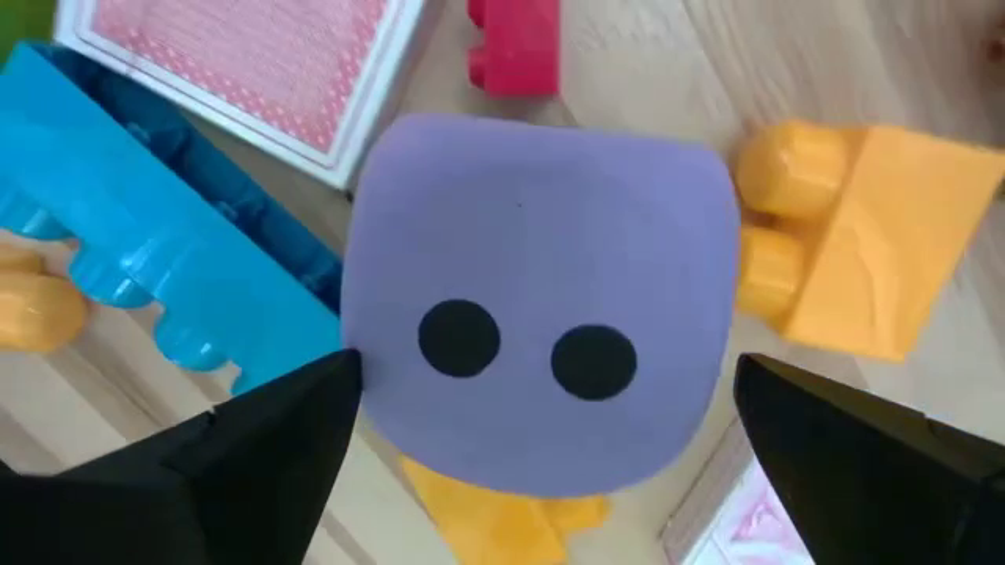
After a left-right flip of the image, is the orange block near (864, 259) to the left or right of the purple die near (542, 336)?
left
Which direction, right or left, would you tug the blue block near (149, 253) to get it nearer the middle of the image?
right
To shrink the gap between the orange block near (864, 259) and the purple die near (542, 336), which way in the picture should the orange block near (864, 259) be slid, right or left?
left
